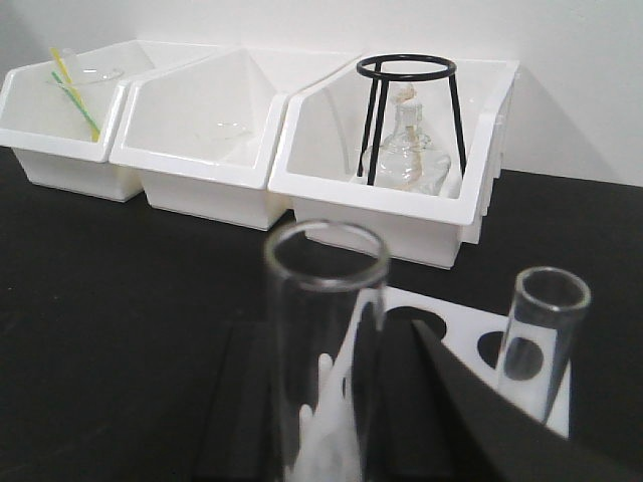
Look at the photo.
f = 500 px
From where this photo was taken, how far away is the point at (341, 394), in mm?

91 millimetres

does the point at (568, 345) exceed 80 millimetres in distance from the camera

Yes

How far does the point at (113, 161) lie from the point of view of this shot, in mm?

437 millimetres

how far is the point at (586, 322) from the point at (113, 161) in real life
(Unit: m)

0.389 metres

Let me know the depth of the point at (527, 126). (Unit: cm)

51.1 centimetres

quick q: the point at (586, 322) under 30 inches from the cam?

Yes

